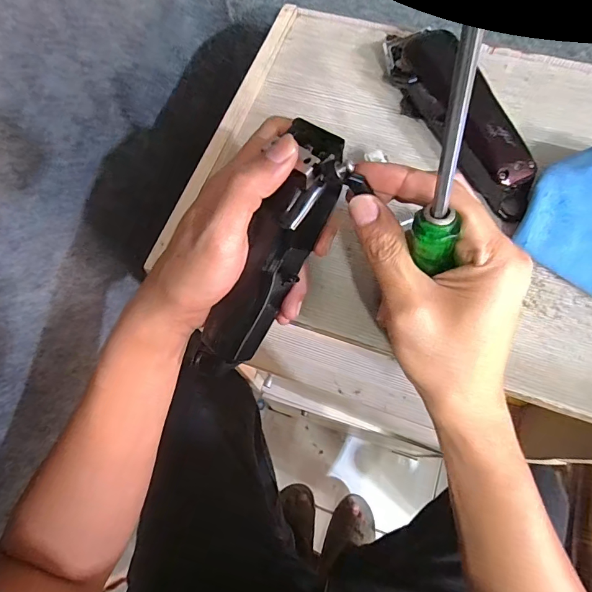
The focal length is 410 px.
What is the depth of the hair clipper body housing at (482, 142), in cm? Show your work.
Edge pixels: (387, 35), (520, 220)
Real size ≈ 17.5 cm
Apparent size = √((520 - 387)² + (220 - 35)²) = 228 px
Distance = focal length × real size / apparent size = 410 × 17.5 / 228 = 31.5 cm
